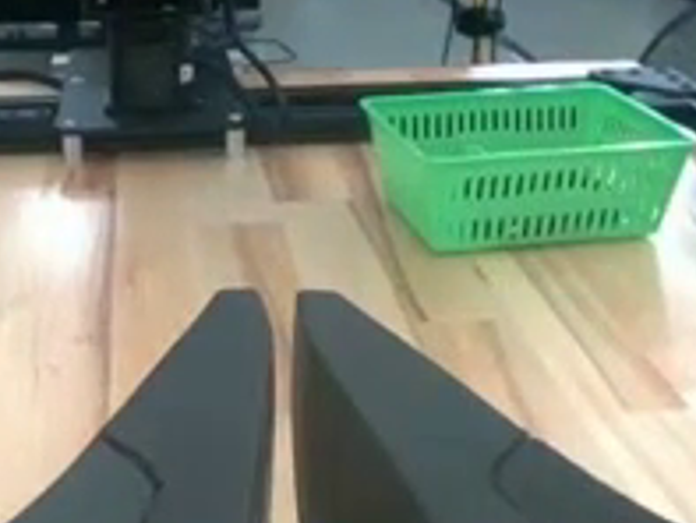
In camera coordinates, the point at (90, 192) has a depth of 67.6 cm.
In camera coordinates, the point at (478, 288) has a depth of 57.3 cm.
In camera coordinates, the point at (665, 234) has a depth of 64.2 cm.
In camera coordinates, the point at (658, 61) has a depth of 287.3 cm.
